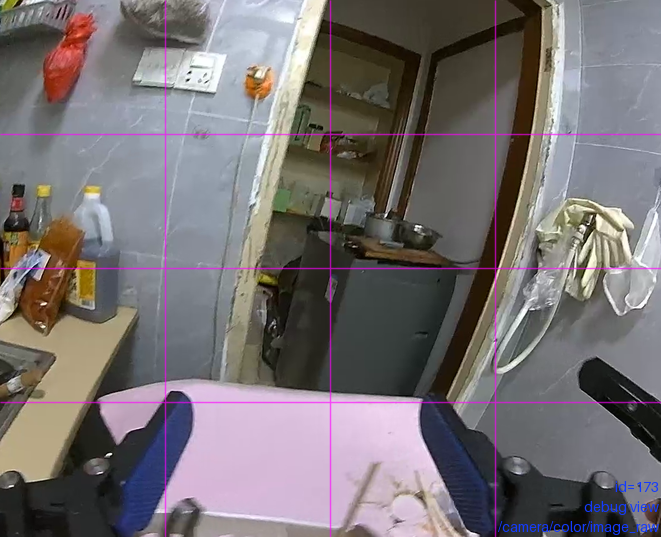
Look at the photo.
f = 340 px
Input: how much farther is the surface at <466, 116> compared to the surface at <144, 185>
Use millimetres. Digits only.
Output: 834
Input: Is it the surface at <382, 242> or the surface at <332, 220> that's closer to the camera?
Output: surface at <382, 242>
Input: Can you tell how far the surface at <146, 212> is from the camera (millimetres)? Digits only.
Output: 599
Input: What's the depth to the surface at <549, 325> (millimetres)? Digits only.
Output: 839
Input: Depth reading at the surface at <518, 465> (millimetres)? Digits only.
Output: 70
